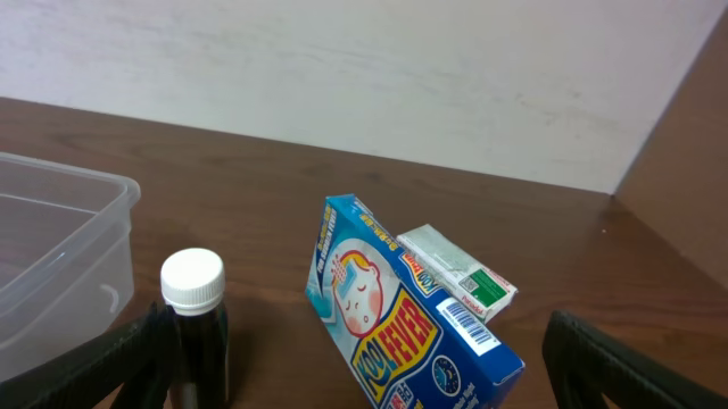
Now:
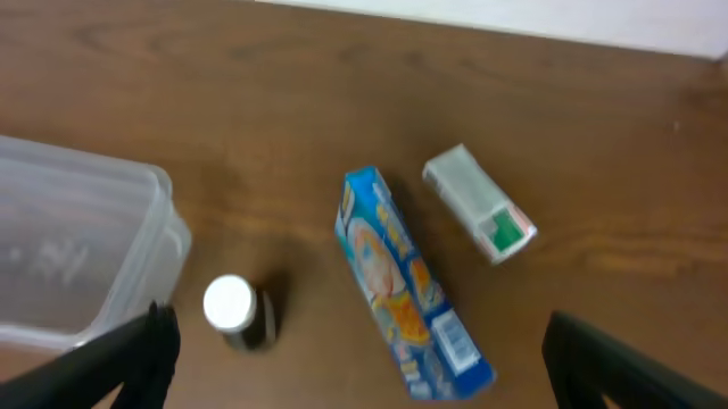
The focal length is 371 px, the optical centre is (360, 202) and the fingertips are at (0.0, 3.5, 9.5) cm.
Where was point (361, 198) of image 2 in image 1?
[342, 212]
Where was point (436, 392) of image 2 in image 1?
out of view
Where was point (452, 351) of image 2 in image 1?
[465, 335]
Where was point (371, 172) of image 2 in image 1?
[350, 195]
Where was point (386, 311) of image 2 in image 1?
[374, 350]
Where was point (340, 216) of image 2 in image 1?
[315, 263]
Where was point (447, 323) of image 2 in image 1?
[453, 306]
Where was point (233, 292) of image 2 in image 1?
[199, 260]
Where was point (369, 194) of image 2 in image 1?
[350, 208]
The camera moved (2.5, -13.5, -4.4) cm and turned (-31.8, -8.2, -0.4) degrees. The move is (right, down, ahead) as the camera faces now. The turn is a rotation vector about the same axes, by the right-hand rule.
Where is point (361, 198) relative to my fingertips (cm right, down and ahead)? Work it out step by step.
Match in image 1: (342, 212)
Lens distortion: small
Without the rotation = (342, 212) rotated by (31.8, 8.2, 0.4) degrees = (399, -15)
Disparity in y = -15 - 198 = -213 px
Pixels from centre = -15 - 202 = -217 px
Depth = (focal length * move down - pixels from centre * move ahead) / disparity = (371 * (-13.5) - (-217) * (-4.4)) / (-213) = (-5008.5 - 954.8) / (-213) = -5963.3 / (-213) = 28.0 cm
Right of the camera = (x - centre x) * depth / focal length = (361 - 360) * 28.0 / 371 = 0.1 cm
Down from the camera = (y - centre y) * depth / focal length = (198 - 202) * 28.0 / 371 = -0.3 cm
From the fingertips = (right, down, depth) - fingertips = (0.1, -0.3, 28.0) - (0.0, 3.5, 9.5) = (0.1, -3.8, 18.5) cm
Between the fingers? no
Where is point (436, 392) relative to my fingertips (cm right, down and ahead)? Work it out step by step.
Match in image 1: out of view, so can't triangulate
Depth by eye ≈ 26.1 cm
Right of the camera = (x - centre x) * depth / focal length = (436 - 360) * 26.1 / 371 = 5.3 cm
Down from the camera = (y - centre y) * depth / focal length = (392 - 202) * 26.1 / 371 = 13.4 cm
From the fingertips = (right, down, depth) - fingertips = (5.3, 13.4, 26.1) - (0.0, 3.5, 9.5) = (5.3, 9.9, 16.6) cm
Between the fingers? no
